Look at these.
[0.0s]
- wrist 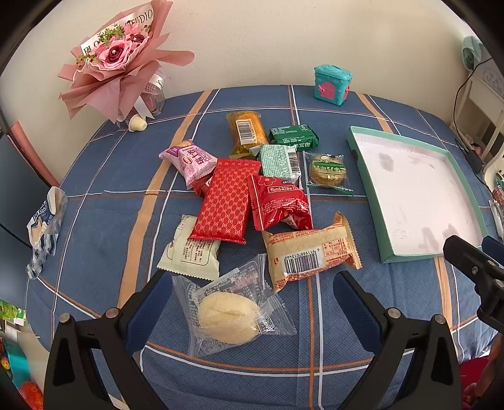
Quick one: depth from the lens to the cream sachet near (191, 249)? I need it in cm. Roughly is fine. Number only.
19
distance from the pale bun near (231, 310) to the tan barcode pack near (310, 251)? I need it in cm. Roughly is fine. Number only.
9
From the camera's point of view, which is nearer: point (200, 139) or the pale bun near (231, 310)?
pale bun near (231, 310)
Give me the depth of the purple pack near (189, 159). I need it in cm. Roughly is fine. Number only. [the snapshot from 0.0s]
26
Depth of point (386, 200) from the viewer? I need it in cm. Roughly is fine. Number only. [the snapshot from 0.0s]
23
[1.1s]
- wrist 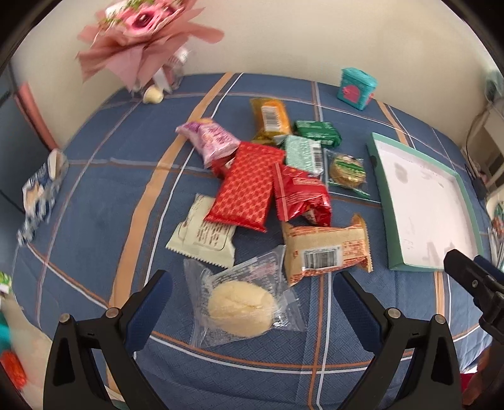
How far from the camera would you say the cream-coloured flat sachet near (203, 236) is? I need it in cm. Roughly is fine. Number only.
18
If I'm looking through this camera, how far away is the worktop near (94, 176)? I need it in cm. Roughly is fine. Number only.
26
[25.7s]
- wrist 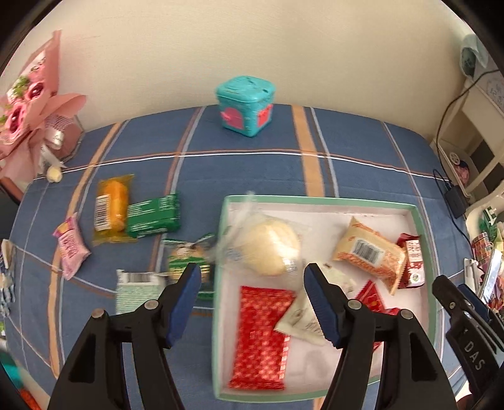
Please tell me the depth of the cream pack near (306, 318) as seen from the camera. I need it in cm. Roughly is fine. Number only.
17
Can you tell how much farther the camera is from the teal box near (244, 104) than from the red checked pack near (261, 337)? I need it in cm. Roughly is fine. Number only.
8
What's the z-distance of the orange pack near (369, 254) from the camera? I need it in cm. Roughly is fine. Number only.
19
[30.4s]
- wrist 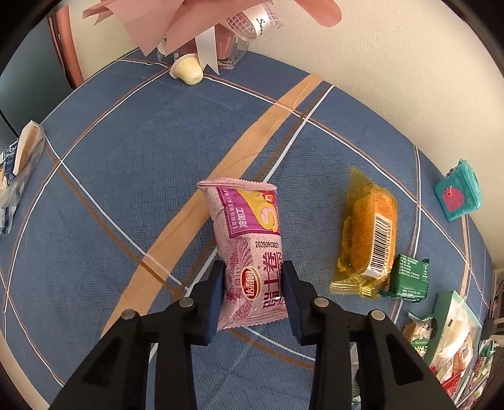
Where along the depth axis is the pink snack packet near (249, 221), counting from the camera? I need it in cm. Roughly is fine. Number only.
11
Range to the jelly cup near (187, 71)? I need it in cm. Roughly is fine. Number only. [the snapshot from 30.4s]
20
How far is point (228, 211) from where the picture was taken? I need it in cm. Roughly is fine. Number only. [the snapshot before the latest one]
22
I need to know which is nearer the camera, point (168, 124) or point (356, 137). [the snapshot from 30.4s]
point (168, 124)
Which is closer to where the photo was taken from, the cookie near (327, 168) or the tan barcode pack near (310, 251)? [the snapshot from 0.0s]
tan barcode pack
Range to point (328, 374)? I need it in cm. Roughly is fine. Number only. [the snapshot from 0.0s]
14
